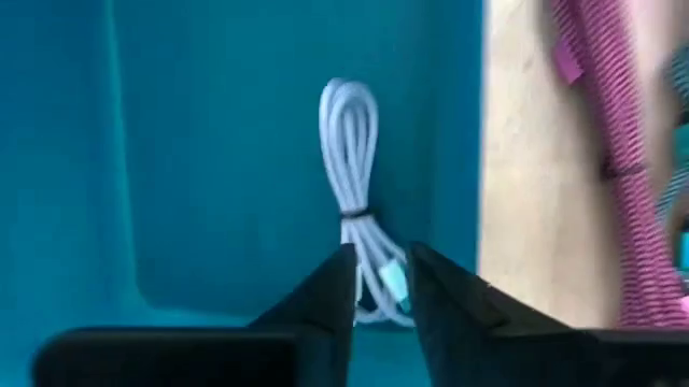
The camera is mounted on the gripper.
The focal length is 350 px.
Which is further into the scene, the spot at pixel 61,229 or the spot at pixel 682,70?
the spot at pixel 61,229
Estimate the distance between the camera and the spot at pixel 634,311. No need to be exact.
14 cm
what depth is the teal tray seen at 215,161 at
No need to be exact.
18 cm
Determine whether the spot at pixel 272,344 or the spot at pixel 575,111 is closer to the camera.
the spot at pixel 272,344
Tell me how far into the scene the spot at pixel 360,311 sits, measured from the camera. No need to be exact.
15 cm
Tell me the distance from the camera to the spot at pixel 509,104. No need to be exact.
15 cm
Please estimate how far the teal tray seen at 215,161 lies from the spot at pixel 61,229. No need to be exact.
8 cm
